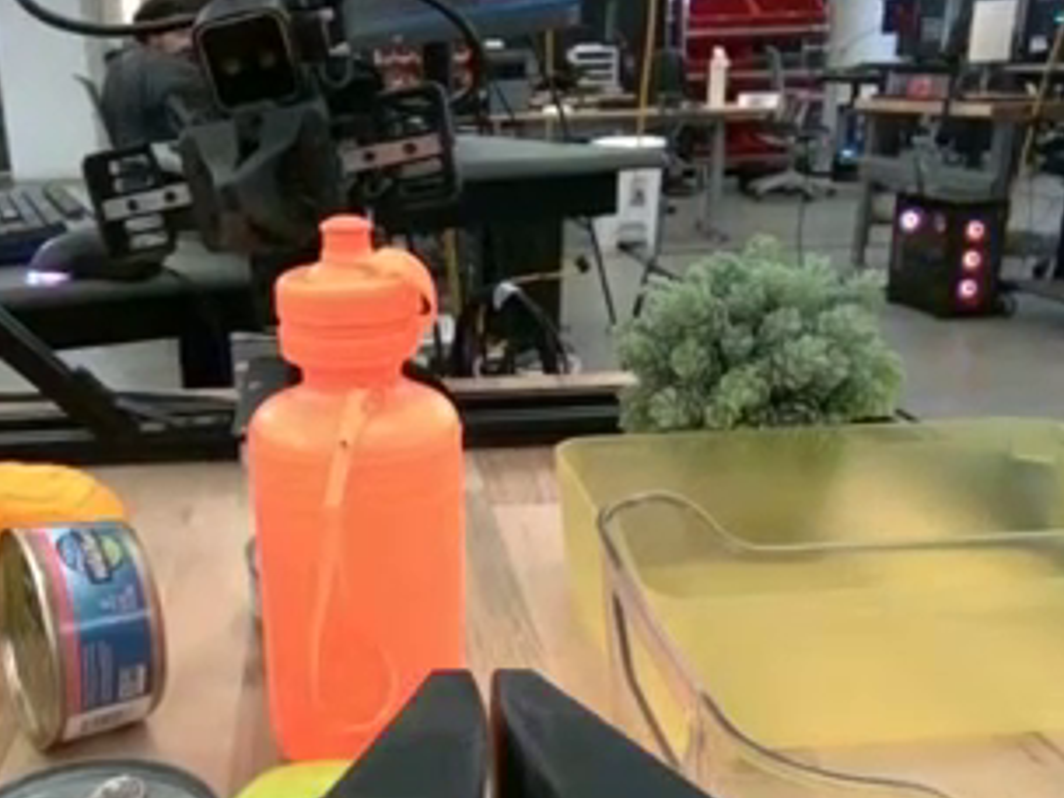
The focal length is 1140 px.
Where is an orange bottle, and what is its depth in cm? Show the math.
Location: (355, 439)
Endpoints: (255, 495), (464, 478)
Apparent span = sqrt((464 - 255)^2 + (495 - 478)^2) = 210 px
Actual span ≈ 6.6 cm
Distance = focal length * actual span / apparent span = 1140 * 6.6 / 210 = 35.8 cm
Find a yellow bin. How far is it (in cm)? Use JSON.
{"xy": [915, 582], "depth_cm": 39.7}
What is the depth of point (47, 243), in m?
1.02
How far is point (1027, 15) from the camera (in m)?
4.52
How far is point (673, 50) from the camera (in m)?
5.09
